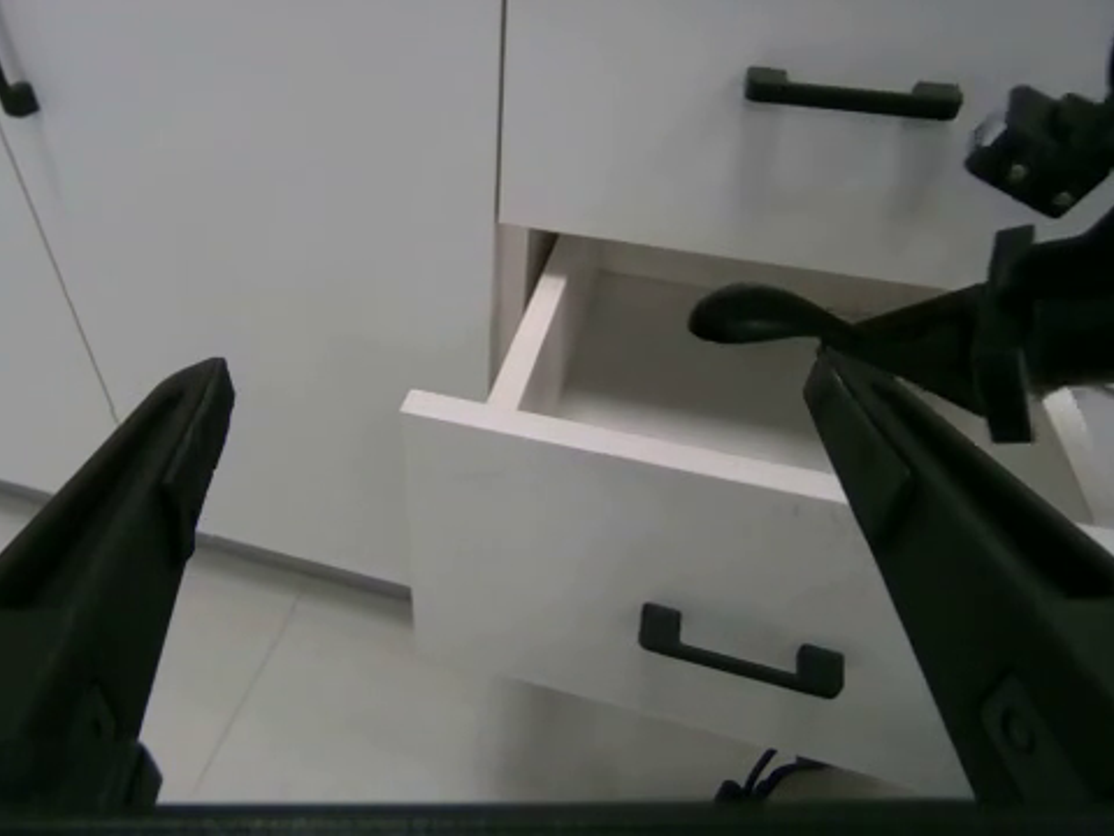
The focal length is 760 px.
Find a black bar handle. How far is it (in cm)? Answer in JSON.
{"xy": [934, 101], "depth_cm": 37.1}
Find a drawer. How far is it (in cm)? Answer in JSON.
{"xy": [646, 161], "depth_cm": 44.5}
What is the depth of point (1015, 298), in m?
0.311
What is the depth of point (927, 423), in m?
0.107
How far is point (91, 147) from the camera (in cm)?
54.6
